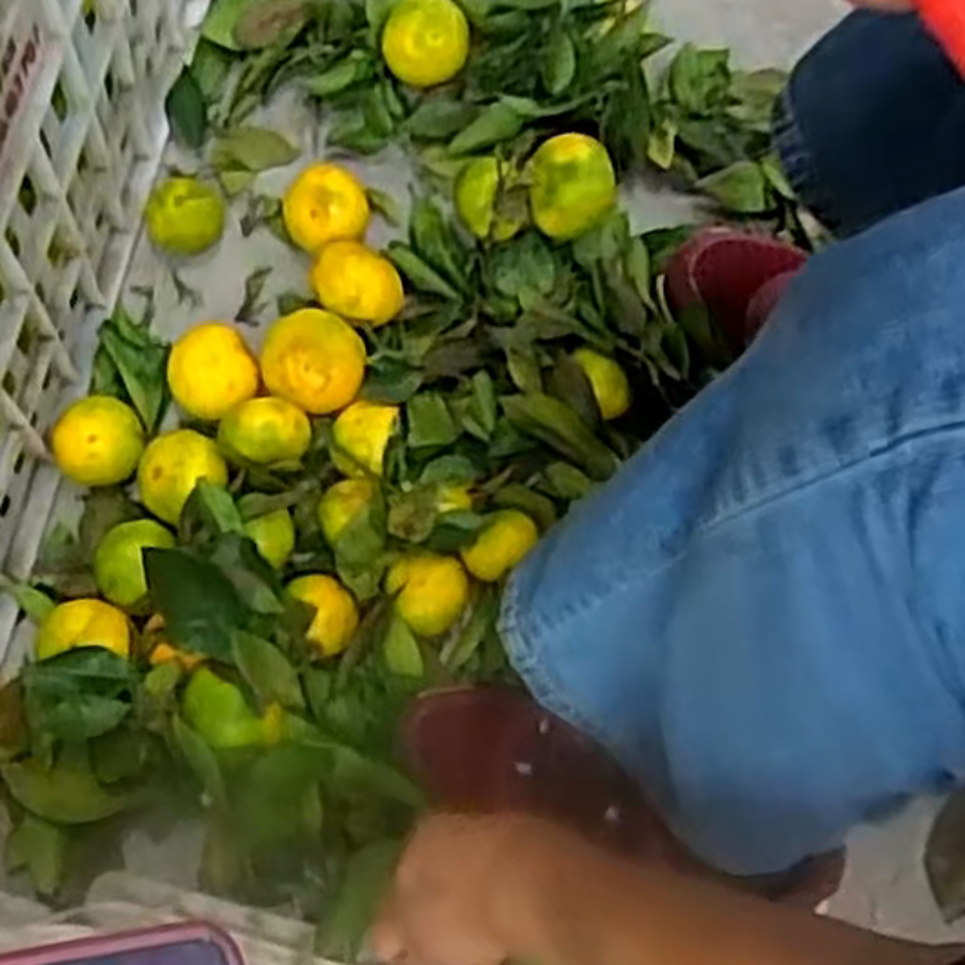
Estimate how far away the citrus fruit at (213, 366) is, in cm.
74.3
